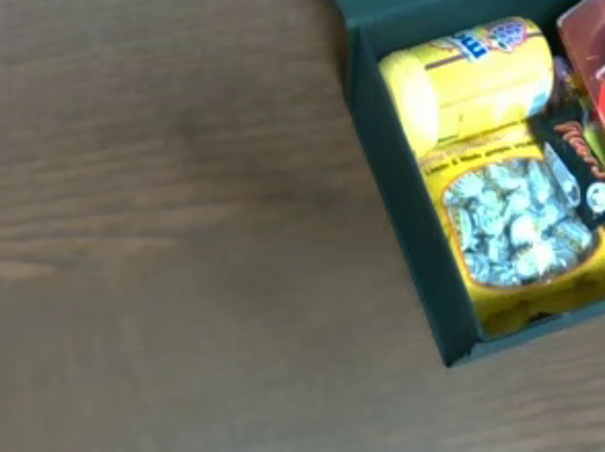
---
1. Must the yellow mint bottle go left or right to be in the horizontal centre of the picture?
Left.
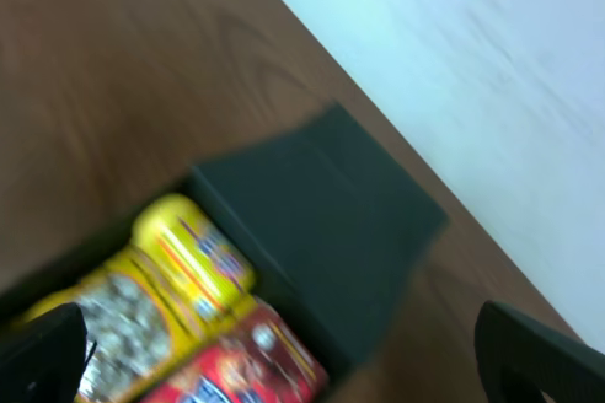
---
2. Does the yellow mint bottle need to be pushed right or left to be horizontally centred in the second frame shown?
Right.
